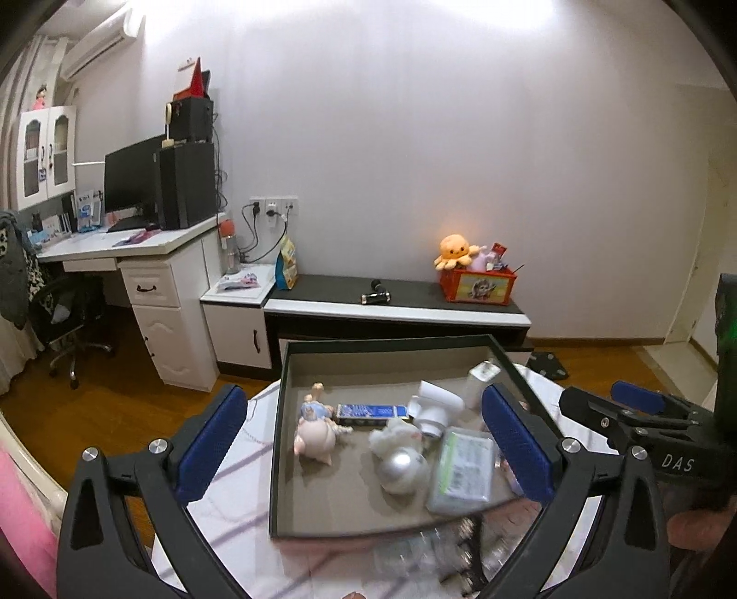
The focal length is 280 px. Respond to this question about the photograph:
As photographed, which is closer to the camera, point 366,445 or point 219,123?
point 366,445

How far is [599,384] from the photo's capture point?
127.3 cm

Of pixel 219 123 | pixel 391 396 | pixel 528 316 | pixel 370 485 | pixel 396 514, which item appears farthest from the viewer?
pixel 528 316

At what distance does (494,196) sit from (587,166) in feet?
2.283

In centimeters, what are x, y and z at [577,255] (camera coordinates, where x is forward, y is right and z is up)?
(133.9, 131.4, 29.1)

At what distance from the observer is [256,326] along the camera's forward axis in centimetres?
114.8

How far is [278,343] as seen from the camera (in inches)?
47.75

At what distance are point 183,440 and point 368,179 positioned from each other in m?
1.312

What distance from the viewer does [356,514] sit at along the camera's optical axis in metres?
0.203

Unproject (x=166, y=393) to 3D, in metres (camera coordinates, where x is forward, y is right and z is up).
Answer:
(1.114, -0.968, -0.447)

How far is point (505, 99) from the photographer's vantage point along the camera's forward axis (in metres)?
0.992

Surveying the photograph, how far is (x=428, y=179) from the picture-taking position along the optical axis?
1215 millimetres

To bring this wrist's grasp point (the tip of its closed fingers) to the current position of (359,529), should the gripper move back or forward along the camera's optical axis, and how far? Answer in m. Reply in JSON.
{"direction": "forward", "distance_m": 0.058}

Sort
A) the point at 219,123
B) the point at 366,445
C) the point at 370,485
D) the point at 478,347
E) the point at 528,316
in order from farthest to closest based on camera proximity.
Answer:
the point at 528,316
the point at 219,123
the point at 478,347
the point at 366,445
the point at 370,485

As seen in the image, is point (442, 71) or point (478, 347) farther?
point (442, 71)

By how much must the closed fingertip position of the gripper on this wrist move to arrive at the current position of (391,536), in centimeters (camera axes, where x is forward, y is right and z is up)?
(2.2, 2.2, -13.2)

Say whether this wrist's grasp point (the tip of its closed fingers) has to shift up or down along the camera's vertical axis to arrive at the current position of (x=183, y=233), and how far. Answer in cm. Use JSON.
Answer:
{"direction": "up", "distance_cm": 30.8}

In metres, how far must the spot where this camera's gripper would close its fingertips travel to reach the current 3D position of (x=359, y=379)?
0.237

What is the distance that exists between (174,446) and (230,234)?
1.343 meters

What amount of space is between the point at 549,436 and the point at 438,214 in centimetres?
134.7

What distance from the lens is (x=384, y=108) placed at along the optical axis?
3.483ft

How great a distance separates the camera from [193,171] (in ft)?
3.175

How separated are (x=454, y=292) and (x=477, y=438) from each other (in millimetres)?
1061

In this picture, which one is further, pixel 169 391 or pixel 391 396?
pixel 169 391

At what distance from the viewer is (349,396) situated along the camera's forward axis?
1.100 feet

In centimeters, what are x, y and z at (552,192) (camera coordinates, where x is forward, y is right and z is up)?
(119.1, 102.6, 59.5)

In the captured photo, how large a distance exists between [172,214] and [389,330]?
1047 millimetres
